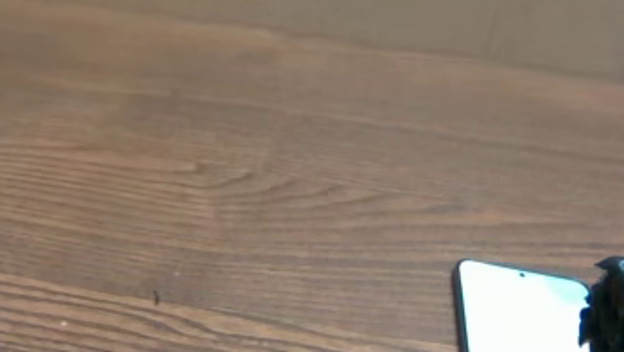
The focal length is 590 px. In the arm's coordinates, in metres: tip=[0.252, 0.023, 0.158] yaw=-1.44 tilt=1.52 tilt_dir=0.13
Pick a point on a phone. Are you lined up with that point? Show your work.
Phone: at (519, 304)
Spot straight below the gripper: below the picture
Offset right in the picture: about 0.156 m
Offset up in the picture: about 0.158 m
Picture right, in the arm's axes = (cos(yaw), sin(yaw)) = (cos(-1.44), sin(-1.44)) = (0.130, -0.991)
Picture up, in the arm's axes = (-sin(yaw), cos(yaw)) = (0.991, 0.130)
Move = offset right * picture right + offset up * picture up = 0.156 * (0.130, -0.991) + 0.158 * (0.991, 0.130) = (0.177, -0.134) m
Goal = tip + move = (0.252, 0.023) + (0.177, -0.134) = (0.429, -0.111) m
Length of the move = sqrt(0.177^2 + (-0.134)^2) = 0.222 m
Lined up (within 0.02 m)? 0.222 >= 0.02, so no
